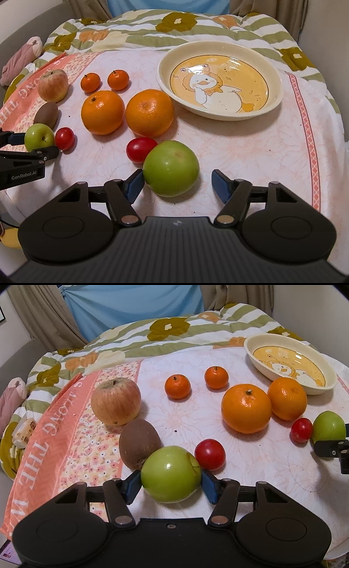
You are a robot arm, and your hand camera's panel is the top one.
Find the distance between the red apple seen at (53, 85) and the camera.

22.2 cm

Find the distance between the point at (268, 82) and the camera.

22.7 cm

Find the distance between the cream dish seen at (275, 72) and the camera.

21.5 cm

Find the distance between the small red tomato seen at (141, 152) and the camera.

16.4 cm

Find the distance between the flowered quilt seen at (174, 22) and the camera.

77.5 cm

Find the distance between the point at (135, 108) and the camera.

17.5 cm

